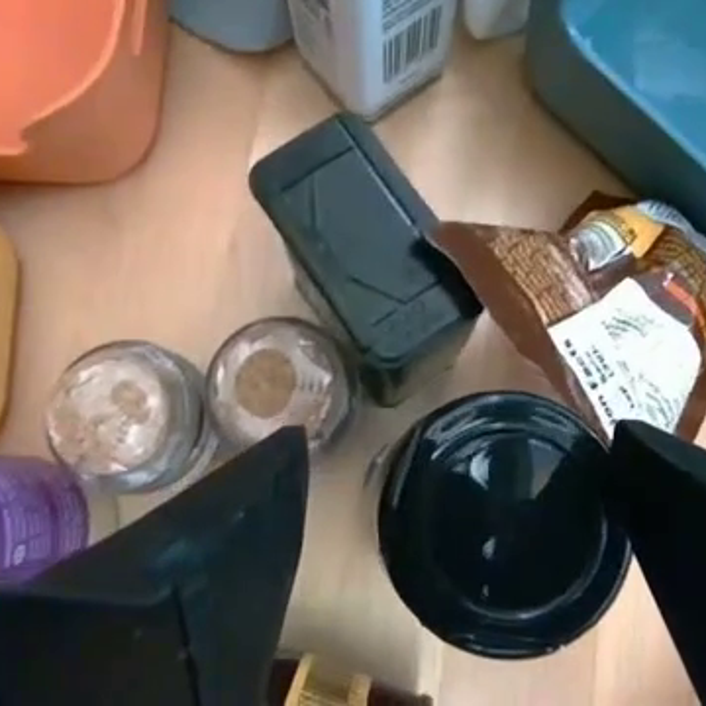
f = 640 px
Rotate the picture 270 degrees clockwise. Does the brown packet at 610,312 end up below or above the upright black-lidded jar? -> above
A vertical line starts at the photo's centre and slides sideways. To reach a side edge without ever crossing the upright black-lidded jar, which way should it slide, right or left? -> left
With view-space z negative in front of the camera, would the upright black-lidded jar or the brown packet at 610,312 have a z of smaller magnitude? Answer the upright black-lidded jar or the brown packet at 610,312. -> the upright black-lidded jar
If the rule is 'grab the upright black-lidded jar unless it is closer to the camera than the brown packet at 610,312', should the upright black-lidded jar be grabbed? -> no
